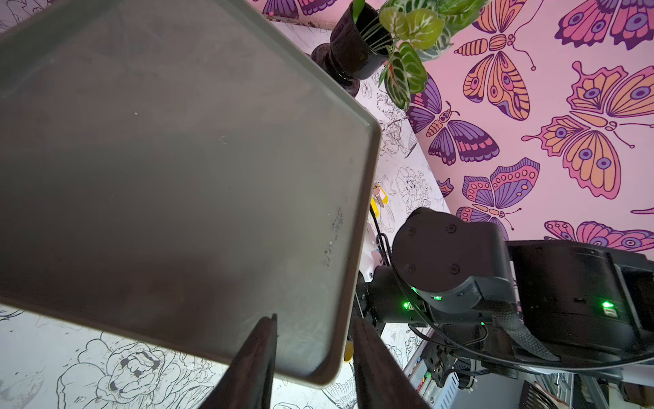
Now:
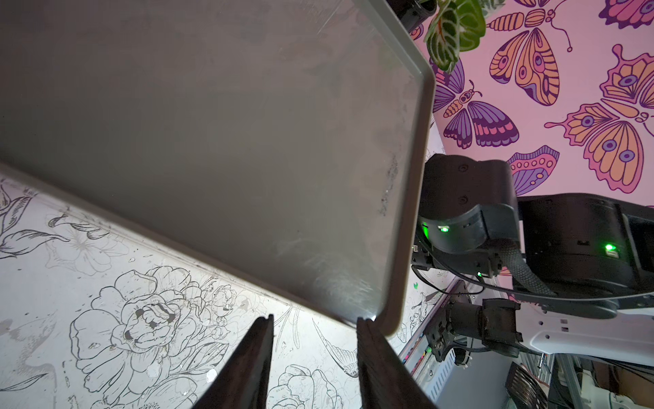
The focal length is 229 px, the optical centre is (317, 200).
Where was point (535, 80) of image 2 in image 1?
[506, 98]
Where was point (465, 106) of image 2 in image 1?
[445, 125]
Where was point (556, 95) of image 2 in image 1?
[528, 110]
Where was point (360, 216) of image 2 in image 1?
[299, 270]
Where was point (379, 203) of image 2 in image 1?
[319, 254]
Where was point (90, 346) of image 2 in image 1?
[76, 400]
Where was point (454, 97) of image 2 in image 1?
[434, 117]
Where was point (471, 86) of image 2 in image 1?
[449, 106]
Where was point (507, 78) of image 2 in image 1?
[480, 97]
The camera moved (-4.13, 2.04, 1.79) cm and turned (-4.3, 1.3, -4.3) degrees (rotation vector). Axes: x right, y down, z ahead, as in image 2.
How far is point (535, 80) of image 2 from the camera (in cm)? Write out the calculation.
In image 1: (506, 98)
Lens distortion: small, but non-square pixels can throw off triangulation
Depth by eye ~ 53.1 cm
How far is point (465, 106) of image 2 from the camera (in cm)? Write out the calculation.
In image 1: (445, 125)
Lens distortion: small
Corrected for the turn = (445, 125) rotated by (4.3, -1.3, 4.3) degrees = (447, 116)
Shift in x = 447 - 465 = -18 px
Pixels from centre = 447 - 317 = 130 px
Depth = (focal length * move right - pixels from centre * move ahead) / shift = (229 * (-4.13) - 130 * 1.79) / (-18) = (-945.77 - 232.7) / (-18) = -1178.47 / (-18) = 65.5 cm
